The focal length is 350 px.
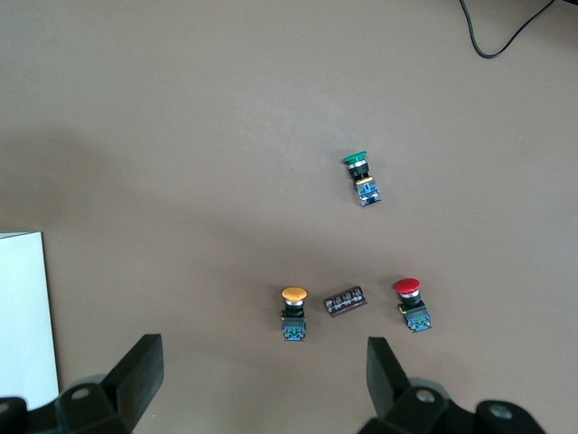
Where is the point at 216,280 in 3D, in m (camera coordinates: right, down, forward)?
(-0.124, 0.103, 0.578)

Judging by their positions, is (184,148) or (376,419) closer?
(376,419)

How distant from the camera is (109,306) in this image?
0.592m

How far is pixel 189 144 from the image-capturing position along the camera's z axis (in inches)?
21.75

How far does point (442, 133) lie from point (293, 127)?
0.228 m

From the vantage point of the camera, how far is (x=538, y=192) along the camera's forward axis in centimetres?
53.8

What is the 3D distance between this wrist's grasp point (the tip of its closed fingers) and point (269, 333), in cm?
44.3

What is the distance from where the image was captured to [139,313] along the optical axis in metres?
0.591

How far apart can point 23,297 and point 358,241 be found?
1.727 ft

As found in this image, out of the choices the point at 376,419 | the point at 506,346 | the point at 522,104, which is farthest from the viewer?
the point at 506,346

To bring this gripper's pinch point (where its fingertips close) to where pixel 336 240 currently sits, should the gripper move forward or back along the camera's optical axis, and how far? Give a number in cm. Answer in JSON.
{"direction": "forward", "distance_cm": 39.8}

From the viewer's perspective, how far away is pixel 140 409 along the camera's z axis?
0.413 ft

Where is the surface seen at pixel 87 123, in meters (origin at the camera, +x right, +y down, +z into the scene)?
(-0.327, -0.152, 0.555)

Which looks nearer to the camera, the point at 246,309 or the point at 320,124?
the point at 320,124

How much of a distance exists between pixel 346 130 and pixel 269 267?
0.249m

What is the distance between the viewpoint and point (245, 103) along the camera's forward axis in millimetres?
541

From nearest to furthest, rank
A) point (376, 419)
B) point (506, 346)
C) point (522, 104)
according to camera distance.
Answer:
point (376, 419) → point (522, 104) → point (506, 346)

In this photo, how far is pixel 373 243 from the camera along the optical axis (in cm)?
56.0

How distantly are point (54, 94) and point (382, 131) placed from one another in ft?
1.711

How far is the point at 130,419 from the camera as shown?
4.80 inches

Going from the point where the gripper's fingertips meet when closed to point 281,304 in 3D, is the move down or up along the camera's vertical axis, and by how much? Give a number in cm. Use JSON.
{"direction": "down", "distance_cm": 8.2}

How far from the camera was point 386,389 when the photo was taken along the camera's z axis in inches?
4.64

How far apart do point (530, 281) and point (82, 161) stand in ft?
2.456

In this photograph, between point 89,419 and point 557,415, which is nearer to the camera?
point 89,419

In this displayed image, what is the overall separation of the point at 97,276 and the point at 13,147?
0.248 metres

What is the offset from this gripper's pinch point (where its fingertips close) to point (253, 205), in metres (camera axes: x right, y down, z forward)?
(-0.050, -0.080, 0.397)

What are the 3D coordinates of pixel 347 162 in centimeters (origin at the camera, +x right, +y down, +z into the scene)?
(8.5, -8.5, 53.0)
